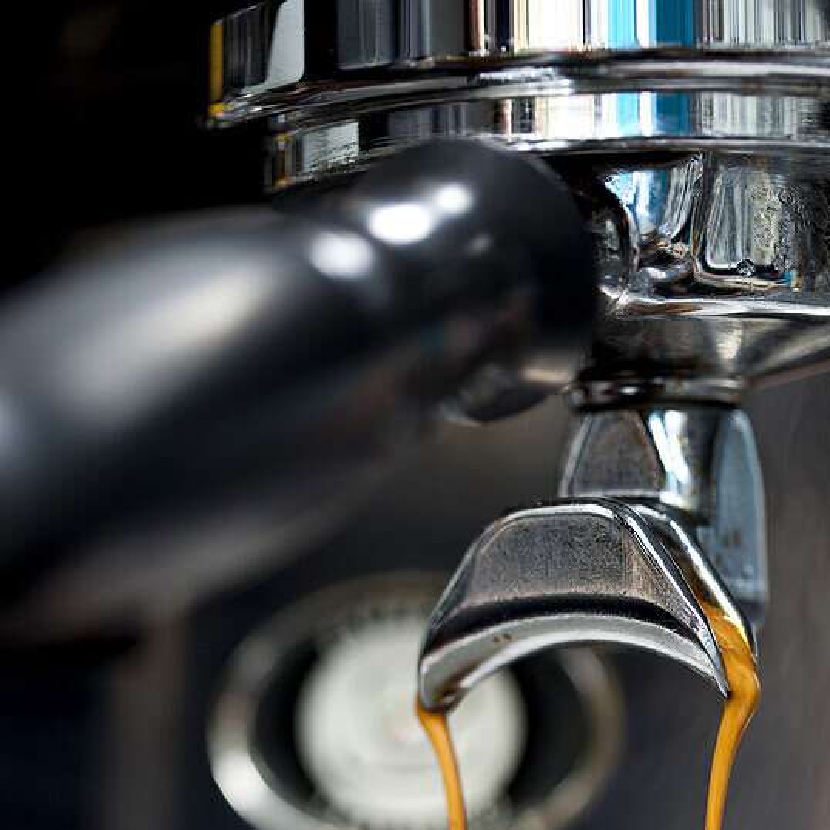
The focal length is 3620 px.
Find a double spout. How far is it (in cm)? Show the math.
Location: (614, 549)
Edges: (418, 673), (758, 465)
Apparent size = sqrt((758 - 418)^2 + (673 - 465)^2) = 399 px
Physical size: about 3.9 cm
Depth = focal length * physical size / apparent size = 3620 * 3.9 / 399 = 35.4 cm
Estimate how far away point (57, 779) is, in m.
0.452
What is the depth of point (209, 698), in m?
0.450
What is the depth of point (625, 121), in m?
0.329
